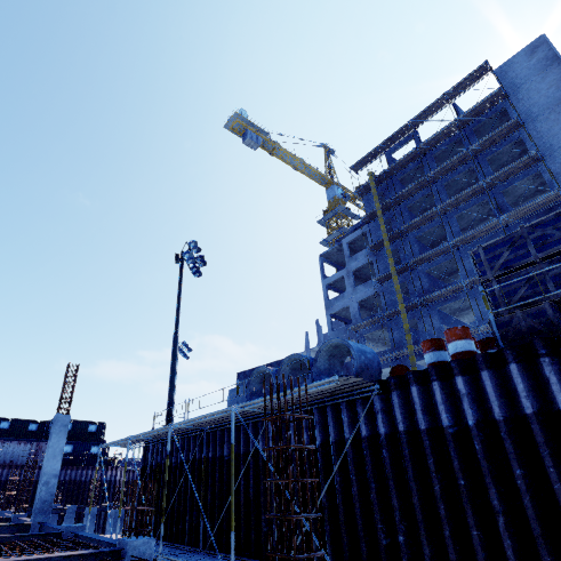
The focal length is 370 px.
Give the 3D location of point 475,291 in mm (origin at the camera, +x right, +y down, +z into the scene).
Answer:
(16224, 1036, 32344)

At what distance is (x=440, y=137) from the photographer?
38802mm

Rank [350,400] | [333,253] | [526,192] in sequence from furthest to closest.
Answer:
[333,253] > [526,192] > [350,400]

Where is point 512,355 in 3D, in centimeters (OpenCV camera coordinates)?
(429, 143, 722)

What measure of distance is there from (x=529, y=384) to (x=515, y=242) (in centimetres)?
330

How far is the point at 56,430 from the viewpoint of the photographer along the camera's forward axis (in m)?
15.1

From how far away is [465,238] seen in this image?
3322cm

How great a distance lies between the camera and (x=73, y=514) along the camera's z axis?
2580 centimetres

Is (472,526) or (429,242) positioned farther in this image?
(429,242)

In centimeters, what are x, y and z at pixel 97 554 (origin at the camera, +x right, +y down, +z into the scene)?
(-370, 554, 692)

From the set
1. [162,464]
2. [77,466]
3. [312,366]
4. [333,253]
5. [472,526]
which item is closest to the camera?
[472,526]

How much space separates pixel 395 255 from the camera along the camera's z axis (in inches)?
1657

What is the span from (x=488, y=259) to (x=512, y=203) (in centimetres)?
3191

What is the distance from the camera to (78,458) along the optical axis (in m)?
37.3

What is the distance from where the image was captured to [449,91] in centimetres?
3849

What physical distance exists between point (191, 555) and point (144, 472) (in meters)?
6.87

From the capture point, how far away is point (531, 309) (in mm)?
7977

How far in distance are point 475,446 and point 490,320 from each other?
8.95ft

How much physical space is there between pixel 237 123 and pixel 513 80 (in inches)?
1403

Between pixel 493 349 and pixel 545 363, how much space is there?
267 cm

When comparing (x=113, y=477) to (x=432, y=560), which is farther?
(x=113, y=477)

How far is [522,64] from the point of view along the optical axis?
117 feet

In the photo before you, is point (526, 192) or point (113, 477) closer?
point (526, 192)
